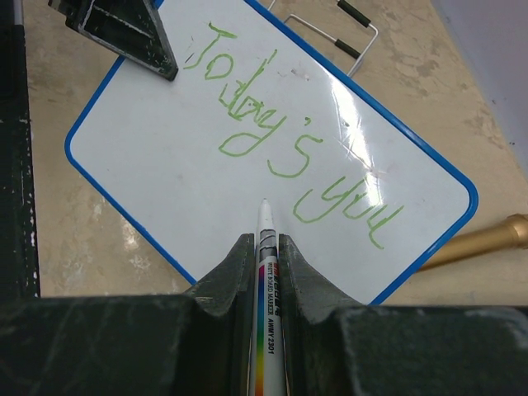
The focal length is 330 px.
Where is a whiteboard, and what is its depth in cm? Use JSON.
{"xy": [257, 120], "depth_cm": 25.4}
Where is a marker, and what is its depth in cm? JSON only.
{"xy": [268, 374], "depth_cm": 8.7}
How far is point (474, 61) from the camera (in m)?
0.574
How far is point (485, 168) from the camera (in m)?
0.503
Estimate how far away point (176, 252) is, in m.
0.271
